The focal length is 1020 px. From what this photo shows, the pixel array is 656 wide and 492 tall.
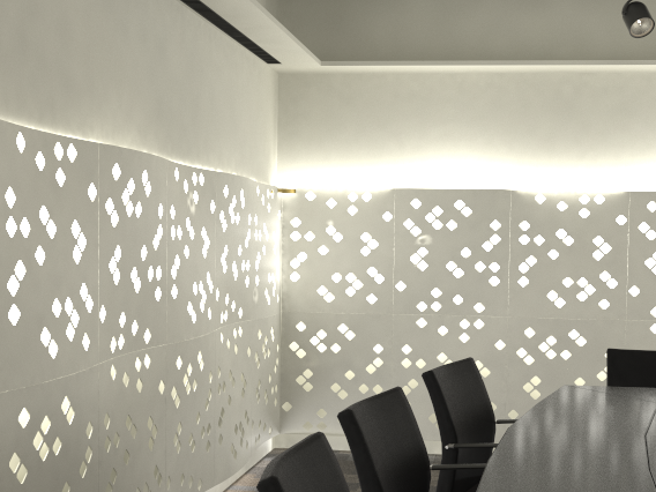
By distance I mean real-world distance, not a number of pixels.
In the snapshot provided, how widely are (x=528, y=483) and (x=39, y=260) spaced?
1.51m

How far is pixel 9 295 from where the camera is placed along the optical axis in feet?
8.34

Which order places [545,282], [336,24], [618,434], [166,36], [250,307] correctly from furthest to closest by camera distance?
[336,24] → [545,282] → [250,307] → [166,36] → [618,434]

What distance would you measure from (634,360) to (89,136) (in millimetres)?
2042

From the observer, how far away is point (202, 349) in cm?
402

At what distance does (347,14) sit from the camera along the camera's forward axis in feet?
18.0

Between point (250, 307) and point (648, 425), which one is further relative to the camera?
point (250, 307)

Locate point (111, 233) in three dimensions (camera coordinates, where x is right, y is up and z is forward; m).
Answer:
(-0.65, 0.03, 3.16)

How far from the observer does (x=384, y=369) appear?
5.32 meters

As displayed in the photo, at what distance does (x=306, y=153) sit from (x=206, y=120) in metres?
1.29

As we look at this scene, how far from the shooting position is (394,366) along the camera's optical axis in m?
5.31

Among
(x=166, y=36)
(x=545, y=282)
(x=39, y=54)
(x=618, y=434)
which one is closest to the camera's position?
(x=618, y=434)

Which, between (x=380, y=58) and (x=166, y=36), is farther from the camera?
(x=380, y=58)

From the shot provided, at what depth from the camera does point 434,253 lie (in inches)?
208

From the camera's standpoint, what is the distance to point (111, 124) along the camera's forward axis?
332 cm

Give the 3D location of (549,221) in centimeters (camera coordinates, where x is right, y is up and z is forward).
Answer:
(113, 13, 517)

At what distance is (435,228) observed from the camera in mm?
5410

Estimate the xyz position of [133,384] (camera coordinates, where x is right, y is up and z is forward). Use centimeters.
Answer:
(-64, -45, 339)

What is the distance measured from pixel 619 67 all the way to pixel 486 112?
71 cm

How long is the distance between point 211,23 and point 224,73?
29 cm

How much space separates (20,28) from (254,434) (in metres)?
2.68

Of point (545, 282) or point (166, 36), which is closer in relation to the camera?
point (166, 36)

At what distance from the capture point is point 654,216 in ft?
16.6
